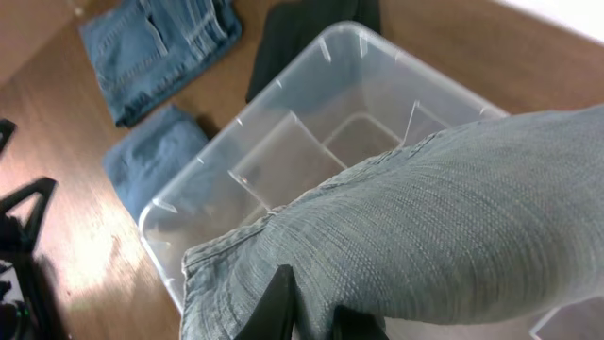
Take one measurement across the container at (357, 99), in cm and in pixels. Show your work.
Real span ≈ 28.3 cm
Opposite edges: (141, 237), (426, 66)
Apparent span = √((426 - 141)² + (237 - 66)²) = 332 px
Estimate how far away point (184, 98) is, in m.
0.510
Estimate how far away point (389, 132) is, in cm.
36.6
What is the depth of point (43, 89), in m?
0.641
